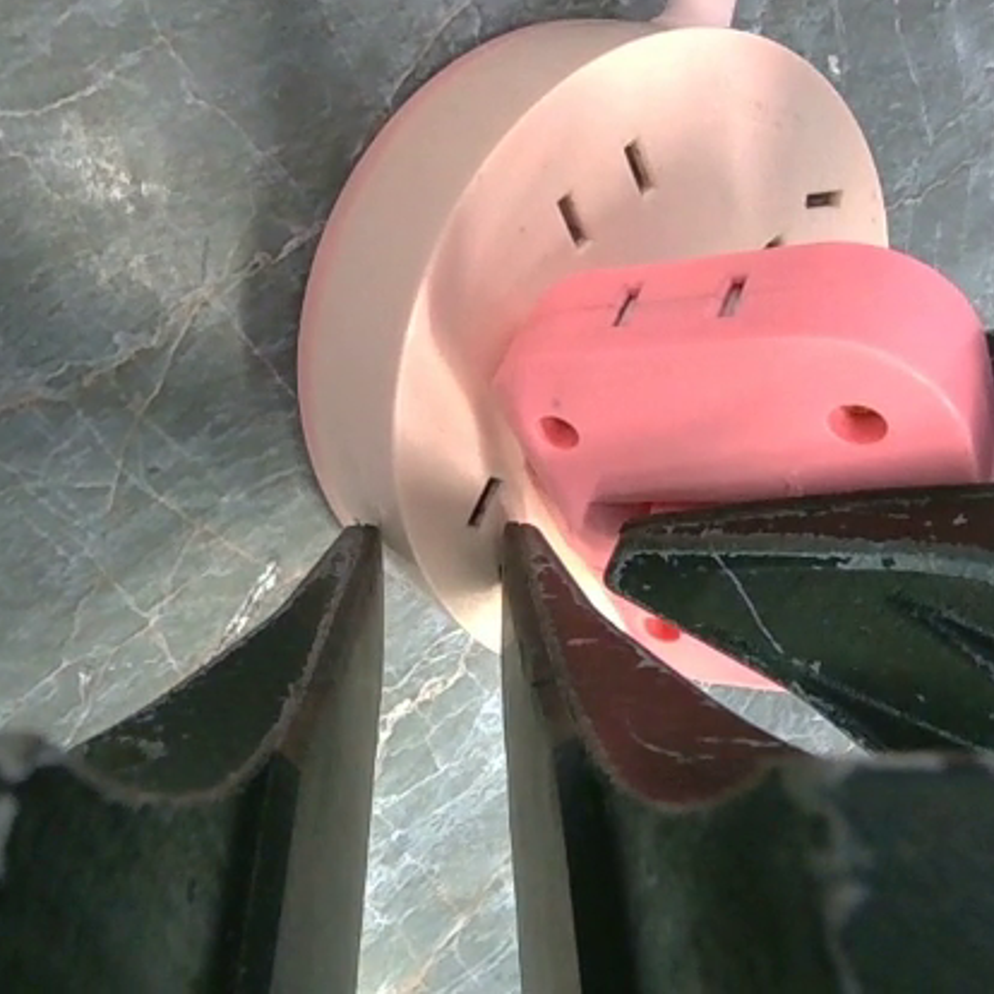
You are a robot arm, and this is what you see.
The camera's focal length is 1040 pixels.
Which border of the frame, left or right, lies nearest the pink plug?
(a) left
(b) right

(b) right

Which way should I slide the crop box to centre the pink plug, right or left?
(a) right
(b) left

(a) right

